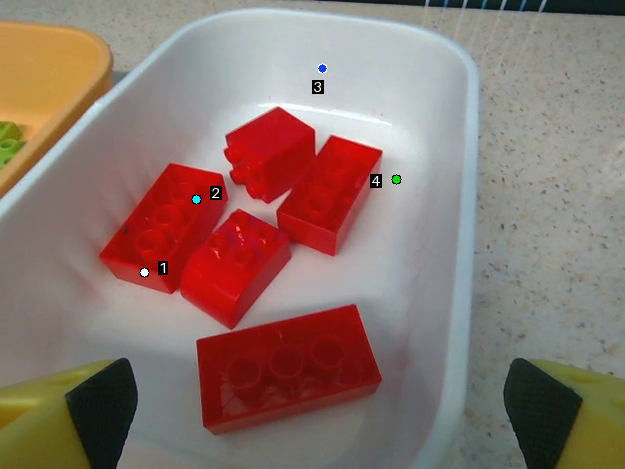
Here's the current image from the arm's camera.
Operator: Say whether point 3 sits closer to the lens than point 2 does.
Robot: no
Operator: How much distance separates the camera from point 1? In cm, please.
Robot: The camera depth at point 1 is 16.5 centimeters.
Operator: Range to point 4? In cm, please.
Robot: Along the camera's viewing axis, point 4 is 22.8 centimeters out.
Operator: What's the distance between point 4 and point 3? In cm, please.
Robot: The estimated distance from point 3 to point 4 is 8.0 centimeters.
